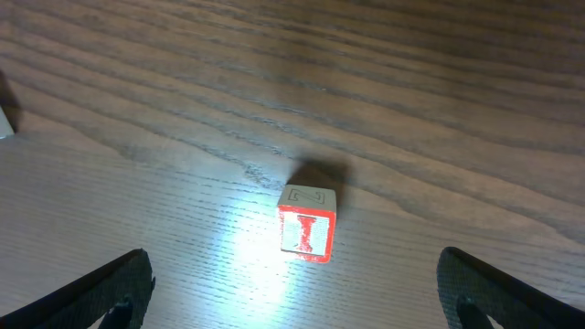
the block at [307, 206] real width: 28 mm
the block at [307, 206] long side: 39 mm
